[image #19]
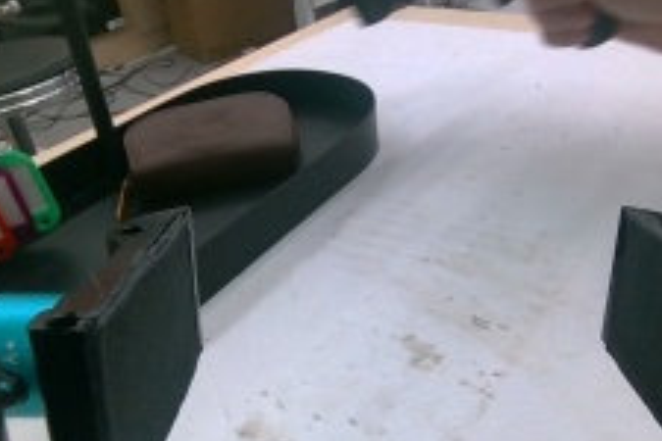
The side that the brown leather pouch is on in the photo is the left.
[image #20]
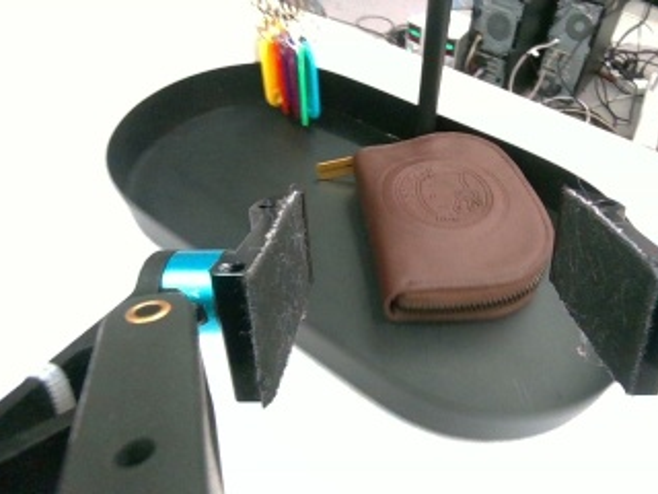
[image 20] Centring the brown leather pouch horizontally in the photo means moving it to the left.
